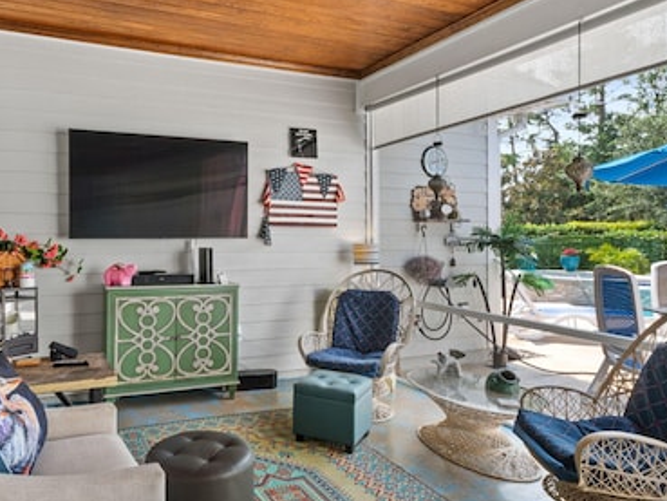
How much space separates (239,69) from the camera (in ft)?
14.4

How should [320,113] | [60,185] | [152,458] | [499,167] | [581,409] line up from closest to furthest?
[152,458] → [581,409] → [60,185] → [320,113] → [499,167]

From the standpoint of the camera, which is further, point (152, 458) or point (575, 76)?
point (575, 76)

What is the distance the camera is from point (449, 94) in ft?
13.9

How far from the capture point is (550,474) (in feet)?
8.47

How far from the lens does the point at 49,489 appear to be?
4.82 ft

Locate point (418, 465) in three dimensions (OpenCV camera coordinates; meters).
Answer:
(0.44, 1.20, 3.17)

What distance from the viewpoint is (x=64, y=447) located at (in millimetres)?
2069

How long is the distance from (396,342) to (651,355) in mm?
1594

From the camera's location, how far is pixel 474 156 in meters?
5.79

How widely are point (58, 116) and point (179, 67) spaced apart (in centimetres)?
107

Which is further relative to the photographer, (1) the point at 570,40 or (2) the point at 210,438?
(1) the point at 570,40

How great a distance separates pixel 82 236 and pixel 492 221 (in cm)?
419

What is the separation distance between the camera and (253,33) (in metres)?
3.88

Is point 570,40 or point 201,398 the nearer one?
point 570,40

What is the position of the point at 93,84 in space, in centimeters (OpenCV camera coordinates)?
(-190, -131, 376)

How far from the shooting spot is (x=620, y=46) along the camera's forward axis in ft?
10.3

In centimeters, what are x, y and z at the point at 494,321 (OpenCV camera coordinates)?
(110, 48, 400)

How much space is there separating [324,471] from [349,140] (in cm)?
307

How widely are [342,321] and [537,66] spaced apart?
90.9 inches

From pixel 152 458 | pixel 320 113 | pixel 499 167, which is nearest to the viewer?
pixel 152 458

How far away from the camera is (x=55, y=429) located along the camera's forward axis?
2.23m

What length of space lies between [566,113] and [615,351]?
193cm
